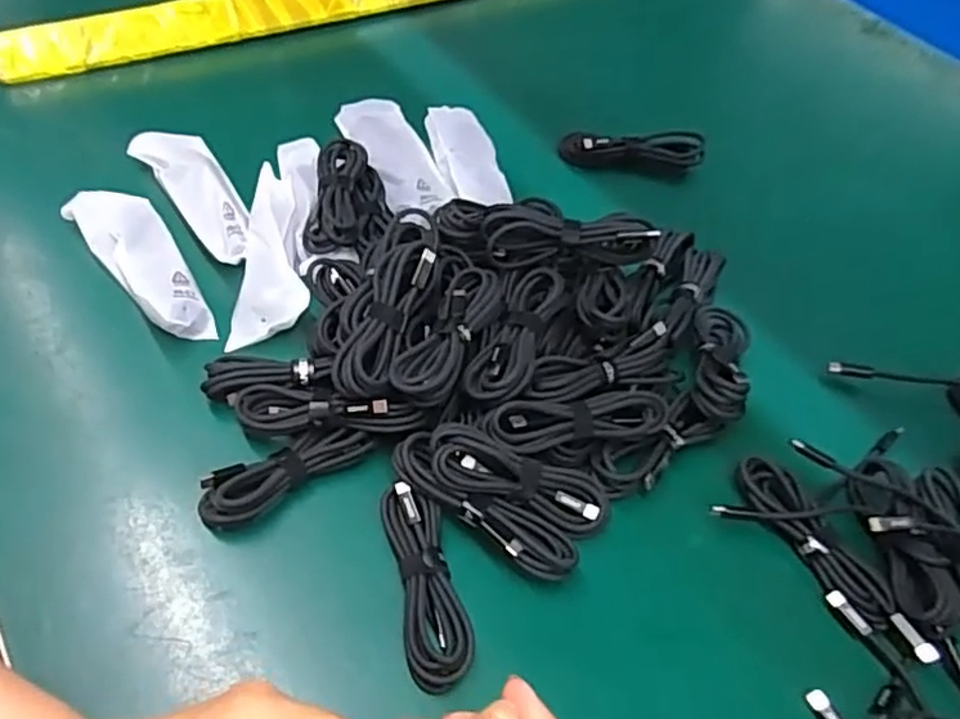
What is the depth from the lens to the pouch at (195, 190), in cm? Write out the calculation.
Edge pixels: (137, 134), (241, 262)
Actual size across the line of sight ≈ 12.6 cm
Size in the image = sqrt((241 - 137)^2 + (262 - 134)^2) = 165 px
Focal length ≈ 720 px
Distance = focal length * actual size / size in the image = 720 * 12.6 / 165 = 55.0 cm
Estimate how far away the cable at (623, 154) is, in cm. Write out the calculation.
Edge pixels: (557, 151), (704, 151)
Actual size across the line of sight ≈ 12.8 cm
Size in the image = 704 - 557 = 147 px
Distance = focal length * actual size / size in the image = 720 * 12.8 / 147 = 62.7 cm
